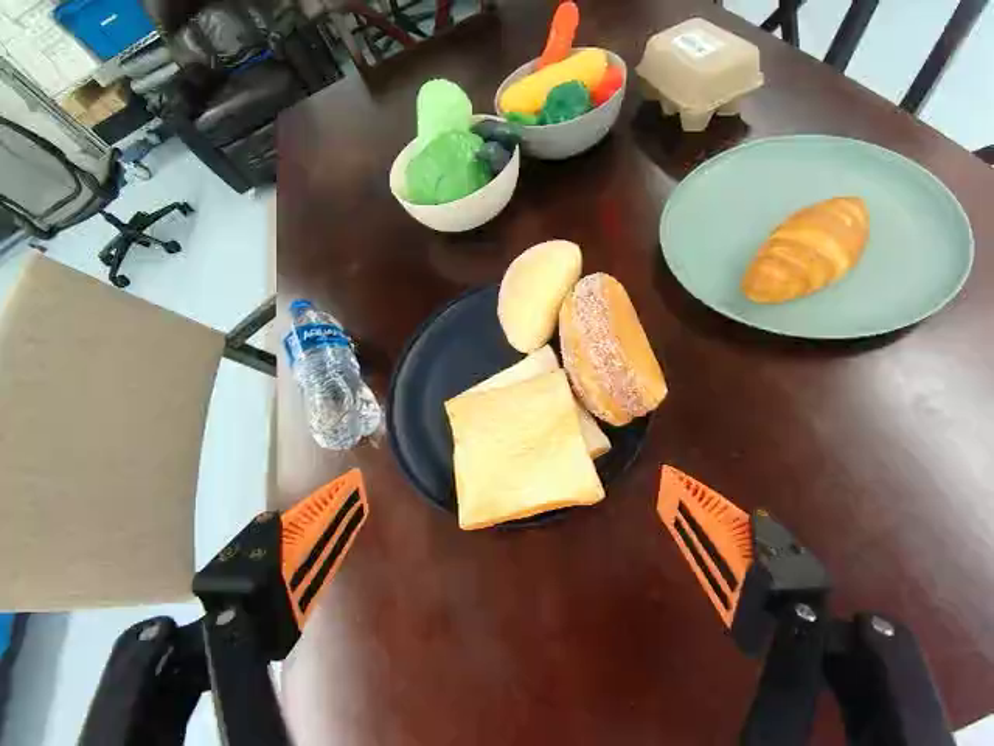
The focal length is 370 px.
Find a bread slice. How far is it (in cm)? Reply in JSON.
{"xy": [522, 465], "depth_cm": 28.9}
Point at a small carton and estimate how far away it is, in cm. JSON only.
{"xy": [695, 69], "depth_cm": 41.1}
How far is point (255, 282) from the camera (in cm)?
177.5
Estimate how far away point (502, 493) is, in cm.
28.4
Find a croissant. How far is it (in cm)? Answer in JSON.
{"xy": [816, 244], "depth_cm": 30.4}
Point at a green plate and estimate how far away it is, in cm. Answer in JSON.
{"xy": [722, 210], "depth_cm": 38.7}
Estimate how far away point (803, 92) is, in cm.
44.1
